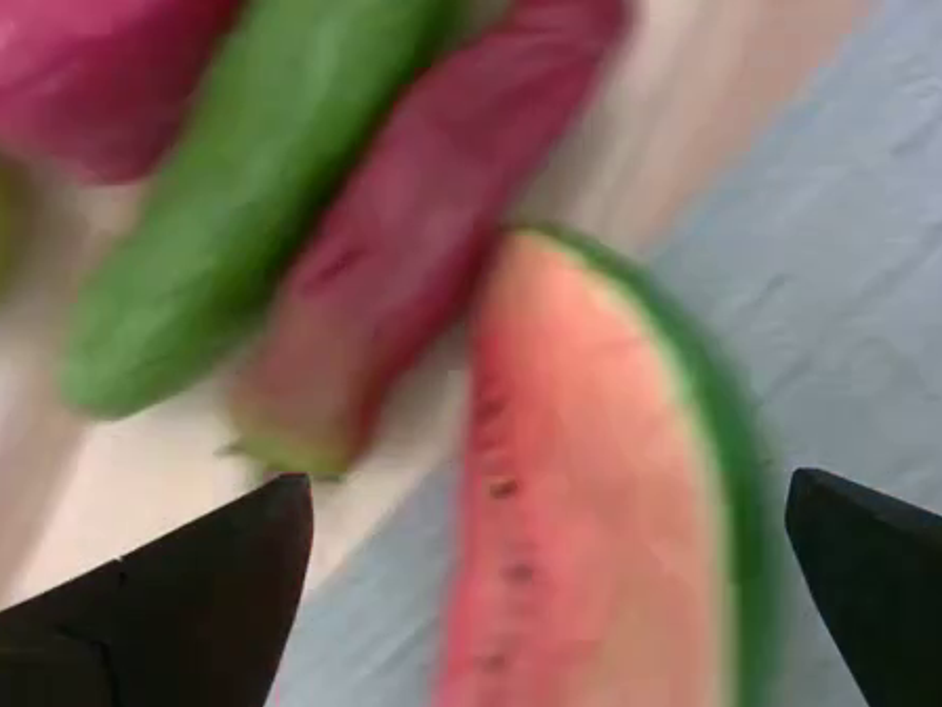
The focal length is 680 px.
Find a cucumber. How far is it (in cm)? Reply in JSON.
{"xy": [249, 211], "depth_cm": 14.0}
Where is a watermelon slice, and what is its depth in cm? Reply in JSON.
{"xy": [608, 506], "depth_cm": 11.7}
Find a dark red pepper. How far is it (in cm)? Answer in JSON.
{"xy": [419, 232], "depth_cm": 13.1}
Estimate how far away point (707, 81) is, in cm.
14.5
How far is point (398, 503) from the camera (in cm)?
16.4
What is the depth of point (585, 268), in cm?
12.5
